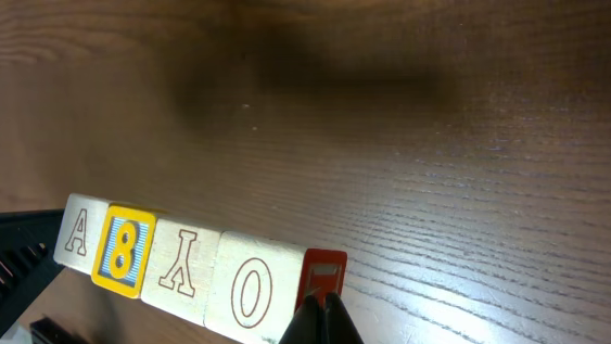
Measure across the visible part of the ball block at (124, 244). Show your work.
Physical size ~ 3.2 cm
Edge pixels: (114, 291), (133, 209)
Size in the image = sqrt((133 - 114)**2 + (291 - 209)**2) = 84 px
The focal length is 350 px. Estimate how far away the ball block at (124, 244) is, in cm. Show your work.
Distance from the camera = focal length * physical size / size in the image = 350 * 3.2 / 84 = 13.3 cm
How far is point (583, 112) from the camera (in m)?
0.15
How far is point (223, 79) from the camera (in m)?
0.26
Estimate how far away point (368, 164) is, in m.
0.21
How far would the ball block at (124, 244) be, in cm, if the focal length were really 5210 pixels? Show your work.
Distance from the camera = focal length * physical size / size in the image = 5210 * 3.2 / 84 = 198.5 cm
